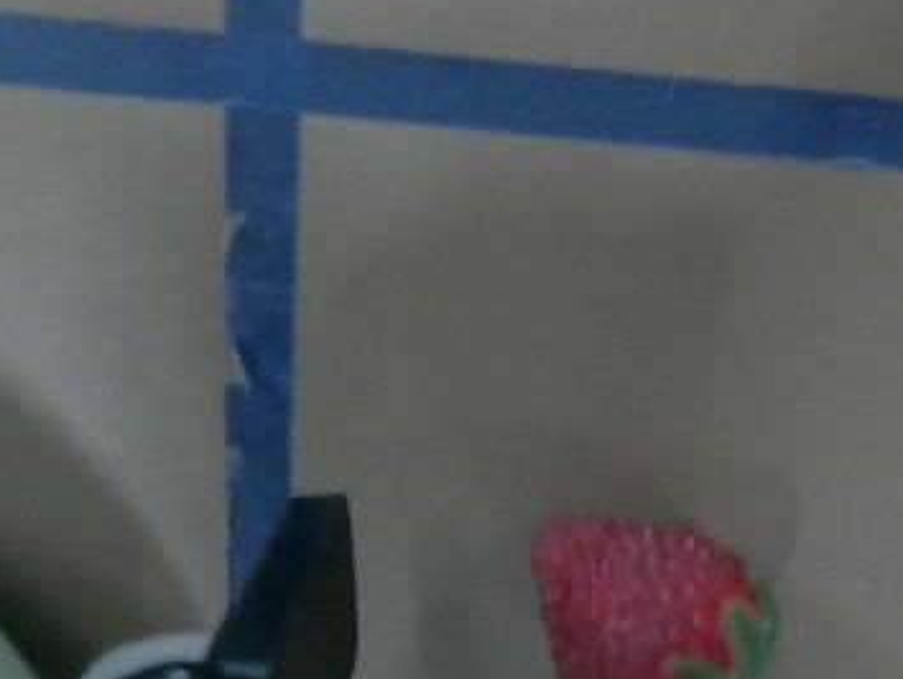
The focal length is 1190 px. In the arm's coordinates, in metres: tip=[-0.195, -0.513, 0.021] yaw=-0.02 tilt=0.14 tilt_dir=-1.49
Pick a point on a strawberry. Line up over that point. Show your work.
Strawberry: pixel (659, 624)
Where the gripper would land: (669, 465)
Error right in the image: about -0.003 m
Error up in the image: about -0.014 m
Image right, in the arm's axes = (cos(yaw), sin(yaw)) = (cos(-0.02), sin(-0.02)) = (1.000, -0.020)
Image up, in the arm's axes = (-sin(yaw), cos(yaw)) = (0.020, 1.000)
Move = error right * image right + error up * image up = -0.003 * (1.000, -0.020) + (-0.014) * (0.020, 1.000) = (-0.003, -0.014) m
Target = tip + move = (-0.195, -0.513) + (-0.003, -0.014) = (-0.198, -0.527) m
Length of the move = sqrt((-0.003)^2 + (-0.014)^2) = 0.014 m
Lined up before moving (within 0.02 m)? 0.014 < 0.02, so yes
